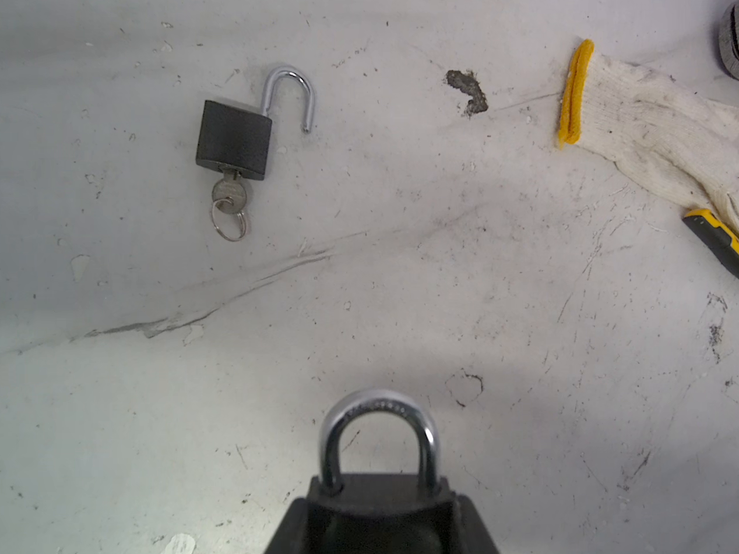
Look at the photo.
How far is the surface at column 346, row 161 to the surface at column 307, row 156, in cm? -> 2.1
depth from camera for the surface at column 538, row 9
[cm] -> 26.7
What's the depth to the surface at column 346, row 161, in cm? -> 22.1
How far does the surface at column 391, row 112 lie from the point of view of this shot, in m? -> 0.231
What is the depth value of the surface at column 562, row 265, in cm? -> 25.3
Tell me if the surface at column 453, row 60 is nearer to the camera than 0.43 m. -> Yes
